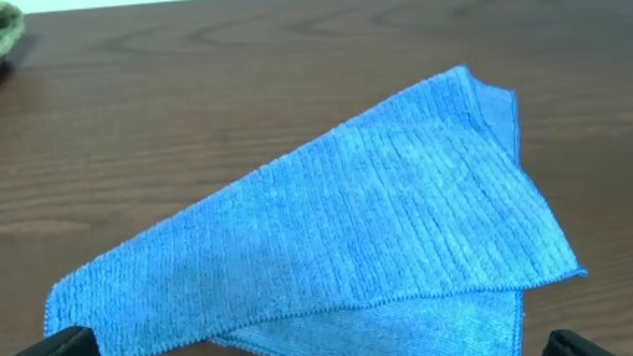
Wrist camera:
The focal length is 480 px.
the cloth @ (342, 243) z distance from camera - 29.6 cm
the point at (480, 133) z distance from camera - 38.4 cm
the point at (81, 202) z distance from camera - 32.0 cm
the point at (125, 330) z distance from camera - 24.9 cm
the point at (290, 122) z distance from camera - 39.6 cm
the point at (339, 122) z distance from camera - 39.8 cm
